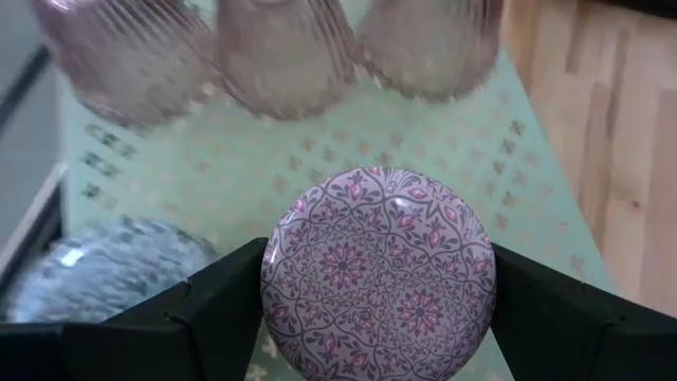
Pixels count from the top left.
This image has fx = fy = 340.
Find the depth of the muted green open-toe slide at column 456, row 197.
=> Not in frame.
